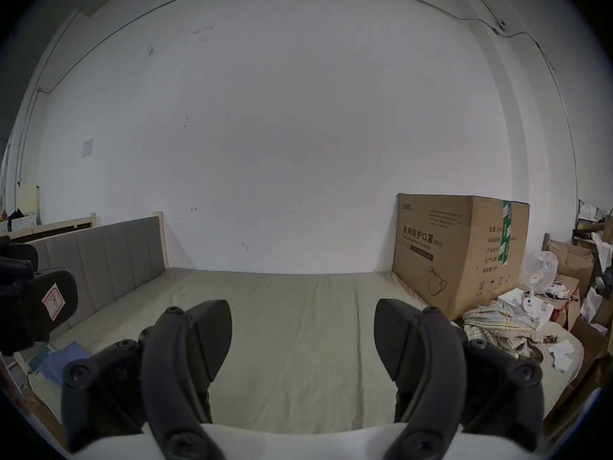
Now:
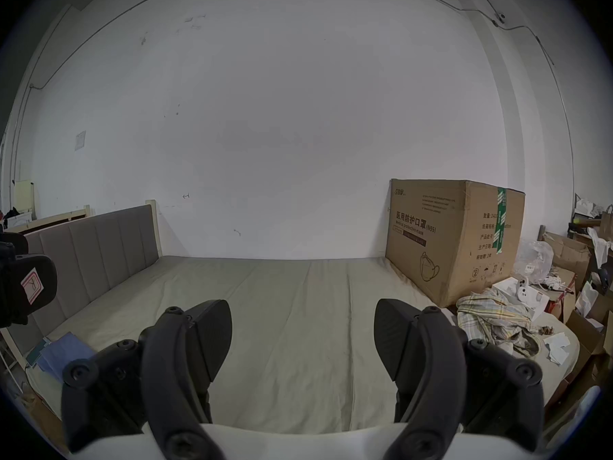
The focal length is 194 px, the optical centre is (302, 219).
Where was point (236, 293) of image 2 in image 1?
[245, 307]
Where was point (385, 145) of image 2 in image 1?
[392, 160]
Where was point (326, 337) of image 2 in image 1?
[336, 352]
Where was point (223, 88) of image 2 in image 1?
[231, 102]
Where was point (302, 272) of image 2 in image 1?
[310, 286]
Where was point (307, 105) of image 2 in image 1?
[315, 120]
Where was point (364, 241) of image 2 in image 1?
[371, 255]
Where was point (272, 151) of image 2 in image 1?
[280, 165]
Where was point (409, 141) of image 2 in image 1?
[416, 155]
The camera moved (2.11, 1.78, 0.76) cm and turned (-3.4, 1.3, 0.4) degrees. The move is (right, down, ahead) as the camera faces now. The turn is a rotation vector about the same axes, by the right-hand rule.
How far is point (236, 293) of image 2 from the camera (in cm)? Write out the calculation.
Match in image 1: (245, 307)
Lens distortion: too large to triangulate
Depth by eye ≈ 73.3 cm
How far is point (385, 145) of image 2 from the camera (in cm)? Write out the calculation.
Match in image 1: (392, 160)
Lens distortion: too large to triangulate
Depth by eye ≈ 104.6 cm
